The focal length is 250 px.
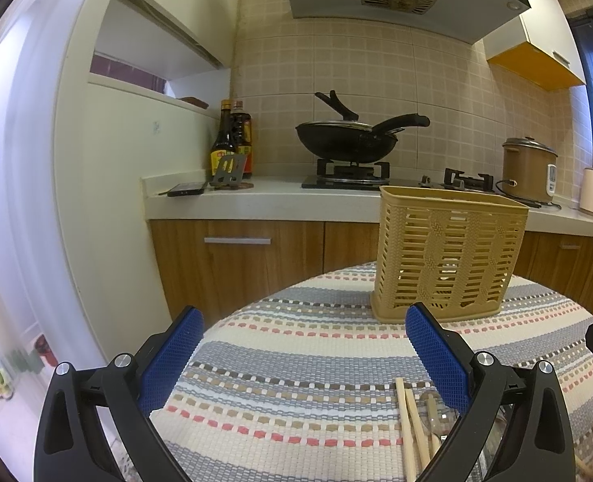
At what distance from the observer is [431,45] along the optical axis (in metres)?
0.75

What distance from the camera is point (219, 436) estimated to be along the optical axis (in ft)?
0.45

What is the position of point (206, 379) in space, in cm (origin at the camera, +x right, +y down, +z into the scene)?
(-8.2, 12.5, 19.1)

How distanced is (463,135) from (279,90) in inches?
33.19

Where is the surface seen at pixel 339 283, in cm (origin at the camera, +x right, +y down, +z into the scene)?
(6.2, 6.1, 35.3)

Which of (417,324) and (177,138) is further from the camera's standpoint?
(177,138)

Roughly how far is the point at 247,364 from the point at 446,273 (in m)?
0.22

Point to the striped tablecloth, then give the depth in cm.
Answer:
(305, 354), 22.6 cm

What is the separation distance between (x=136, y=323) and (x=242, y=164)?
428 mm

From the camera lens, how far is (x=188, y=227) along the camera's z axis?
19.55 inches

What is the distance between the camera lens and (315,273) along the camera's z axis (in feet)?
1.67

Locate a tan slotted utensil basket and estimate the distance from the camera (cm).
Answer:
(447, 257), 22.4 cm

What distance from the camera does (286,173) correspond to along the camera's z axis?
1.01m

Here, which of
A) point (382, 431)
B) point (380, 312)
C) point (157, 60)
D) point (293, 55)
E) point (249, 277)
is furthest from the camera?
point (293, 55)

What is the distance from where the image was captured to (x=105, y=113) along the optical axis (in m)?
0.32

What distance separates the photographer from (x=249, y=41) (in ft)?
2.73

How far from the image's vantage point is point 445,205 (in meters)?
0.21

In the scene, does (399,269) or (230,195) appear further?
(230,195)

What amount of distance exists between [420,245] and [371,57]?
3.280 feet
